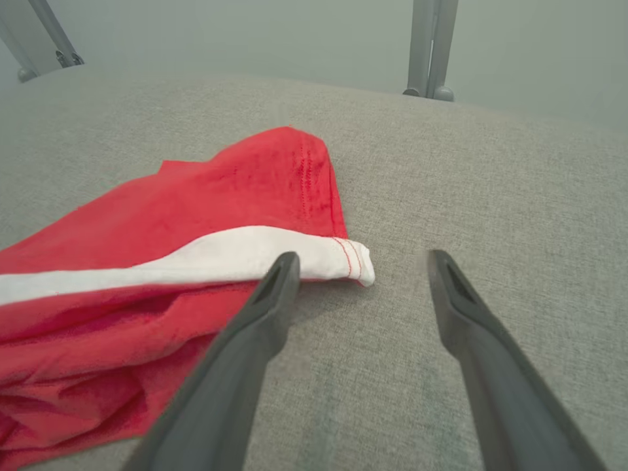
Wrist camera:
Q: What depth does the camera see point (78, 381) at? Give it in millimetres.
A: 128 millimetres.
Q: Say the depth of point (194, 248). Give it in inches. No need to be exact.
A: 6 inches.
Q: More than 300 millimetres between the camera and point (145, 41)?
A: Yes.
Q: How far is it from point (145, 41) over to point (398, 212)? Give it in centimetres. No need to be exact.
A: 84 centimetres.
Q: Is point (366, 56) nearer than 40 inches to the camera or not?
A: Yes.
